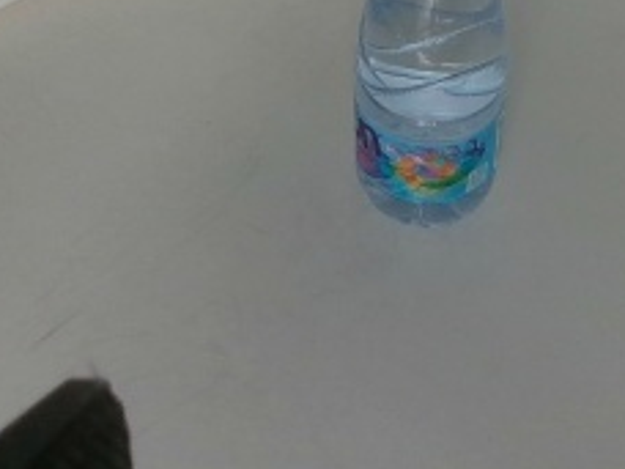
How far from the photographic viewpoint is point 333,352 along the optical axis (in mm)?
515

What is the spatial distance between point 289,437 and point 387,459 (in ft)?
0.129

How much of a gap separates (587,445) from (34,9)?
1.198ft

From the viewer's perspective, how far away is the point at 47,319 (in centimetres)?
52.9

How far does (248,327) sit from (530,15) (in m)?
0.247

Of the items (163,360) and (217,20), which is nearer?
(163,360)

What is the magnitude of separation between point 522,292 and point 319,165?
0.116m

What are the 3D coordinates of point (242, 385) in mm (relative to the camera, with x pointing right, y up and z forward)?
(-27, -60, 506)

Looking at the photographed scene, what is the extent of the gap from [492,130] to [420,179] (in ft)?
0.119

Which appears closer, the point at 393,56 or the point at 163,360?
the point at 393,56

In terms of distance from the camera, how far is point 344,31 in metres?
0.645

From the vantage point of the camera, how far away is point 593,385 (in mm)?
503

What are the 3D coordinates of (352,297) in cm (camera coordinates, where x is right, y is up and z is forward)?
(1.7, -2.7, 53.3)

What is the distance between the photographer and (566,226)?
55.8 cm

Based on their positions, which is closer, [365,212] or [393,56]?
[393,56]

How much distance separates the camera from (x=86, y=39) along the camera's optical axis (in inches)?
25.21

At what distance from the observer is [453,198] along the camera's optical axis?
53.4 centimetres

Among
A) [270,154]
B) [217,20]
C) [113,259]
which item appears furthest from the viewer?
[217,20]

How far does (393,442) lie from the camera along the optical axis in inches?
19.20

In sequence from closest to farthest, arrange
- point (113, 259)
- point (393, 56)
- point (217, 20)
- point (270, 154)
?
point (393, 56) → point (113, 259) → point (270, 154) → point (217, 20)

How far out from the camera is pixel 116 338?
1.712ft

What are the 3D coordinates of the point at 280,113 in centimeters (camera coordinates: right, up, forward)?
(-1.5, 5.9, 60.5)

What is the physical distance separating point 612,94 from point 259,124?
7.02 inches
